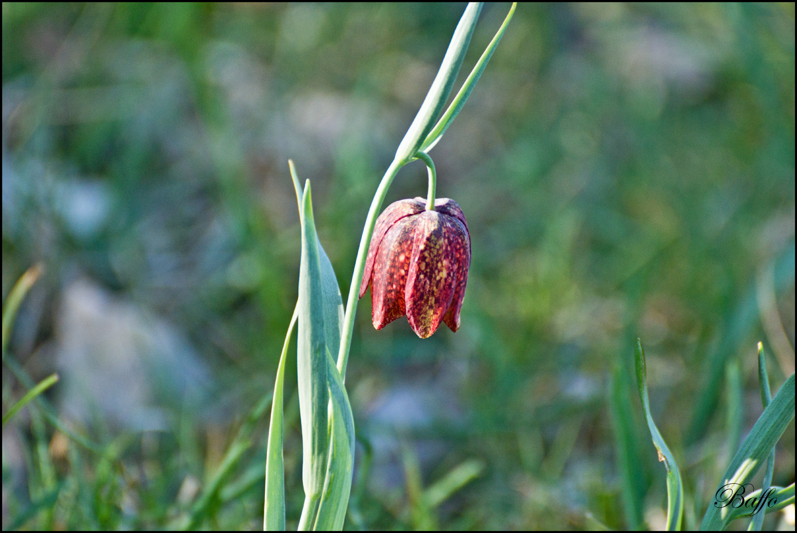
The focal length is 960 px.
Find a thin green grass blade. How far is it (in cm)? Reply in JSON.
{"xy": [314, 349], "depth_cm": 21.2}
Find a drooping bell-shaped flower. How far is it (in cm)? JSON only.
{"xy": [418, 264], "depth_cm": 22.4}
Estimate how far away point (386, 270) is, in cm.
23.0
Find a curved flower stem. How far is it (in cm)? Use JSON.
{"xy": [362, 263], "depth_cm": 21.6}
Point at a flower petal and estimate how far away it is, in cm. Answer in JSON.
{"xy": [431, 271], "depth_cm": 22.5}
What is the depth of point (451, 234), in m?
0.225
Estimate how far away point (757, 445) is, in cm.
22.7
